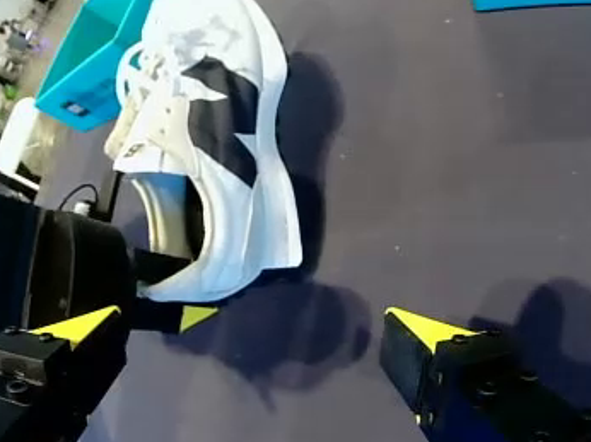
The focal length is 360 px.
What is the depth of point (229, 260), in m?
0.24
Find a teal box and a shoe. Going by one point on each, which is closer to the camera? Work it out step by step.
Teal box: pixel (77, 93), depth: about 57.1 cm
Shoe: pixel (202, 79), depth: about 24.9 cm
Comparison: 24.9 < 57.1
Closer: shoe
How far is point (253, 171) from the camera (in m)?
0.26
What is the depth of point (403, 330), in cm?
9.4
